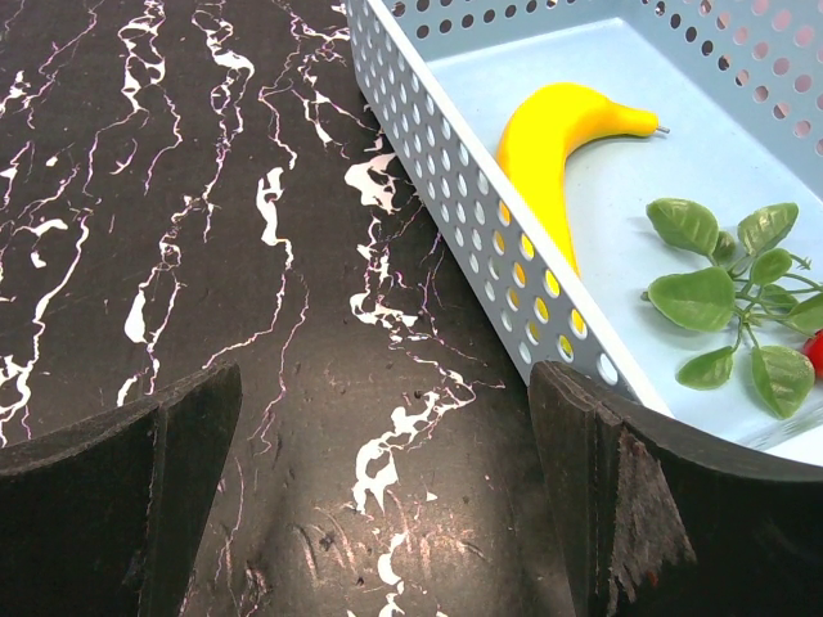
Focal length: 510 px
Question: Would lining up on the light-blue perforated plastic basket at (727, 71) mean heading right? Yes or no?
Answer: yes

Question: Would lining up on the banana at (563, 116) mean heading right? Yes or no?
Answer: yes

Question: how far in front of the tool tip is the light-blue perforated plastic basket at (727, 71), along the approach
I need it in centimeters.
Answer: 20.1cm

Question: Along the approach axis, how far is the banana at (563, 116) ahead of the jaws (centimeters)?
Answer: 14.9cm

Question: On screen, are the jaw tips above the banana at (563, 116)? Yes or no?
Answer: no

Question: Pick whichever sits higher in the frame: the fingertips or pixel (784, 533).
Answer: the fingertips

